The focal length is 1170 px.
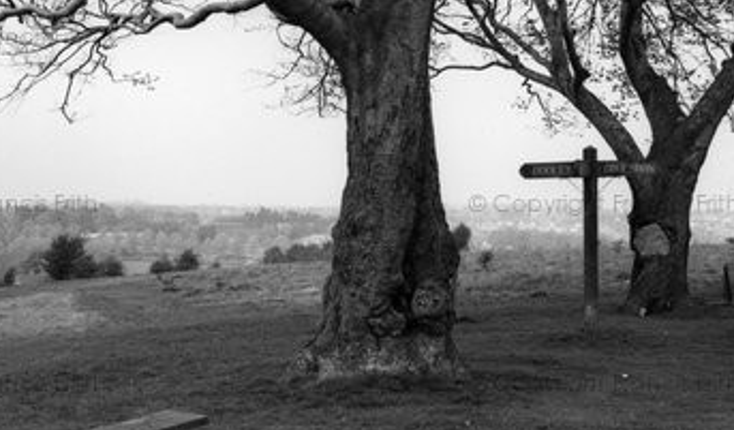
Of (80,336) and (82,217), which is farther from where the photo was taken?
(82,217)

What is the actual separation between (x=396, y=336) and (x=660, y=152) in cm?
843

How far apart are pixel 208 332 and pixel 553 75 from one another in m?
7.43

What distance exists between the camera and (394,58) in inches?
466

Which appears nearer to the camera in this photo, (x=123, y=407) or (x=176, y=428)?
(x=176, y=428)

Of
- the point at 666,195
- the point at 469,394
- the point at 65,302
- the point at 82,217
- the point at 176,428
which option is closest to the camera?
the point at 176,428

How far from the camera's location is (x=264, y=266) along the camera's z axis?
120 feet

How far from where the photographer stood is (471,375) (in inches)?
471

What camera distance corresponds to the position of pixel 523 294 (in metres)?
23.9

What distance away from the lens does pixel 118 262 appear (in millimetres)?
44353

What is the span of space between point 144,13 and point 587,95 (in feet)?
27.5

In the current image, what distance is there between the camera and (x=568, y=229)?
31.8 meters

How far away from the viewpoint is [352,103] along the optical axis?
476 inches

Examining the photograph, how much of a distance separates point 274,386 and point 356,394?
1.02 meters

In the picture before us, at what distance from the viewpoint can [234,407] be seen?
36.0 ft

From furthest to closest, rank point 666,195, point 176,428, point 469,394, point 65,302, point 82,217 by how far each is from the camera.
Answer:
point 82,217
point 65,302
point 666,195
point 469,394
point 176,428

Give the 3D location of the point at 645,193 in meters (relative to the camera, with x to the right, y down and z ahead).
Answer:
(4.35, -0.34, 18.46)

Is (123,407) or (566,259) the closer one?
(123,407)

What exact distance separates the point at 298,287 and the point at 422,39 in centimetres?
1784

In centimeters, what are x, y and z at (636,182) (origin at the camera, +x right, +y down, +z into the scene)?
(422, -50, 1848)

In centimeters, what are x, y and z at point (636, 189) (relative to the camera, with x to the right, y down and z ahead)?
(424, -41, 1856)

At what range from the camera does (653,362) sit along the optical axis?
13.7m

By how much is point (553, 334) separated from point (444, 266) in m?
4.01
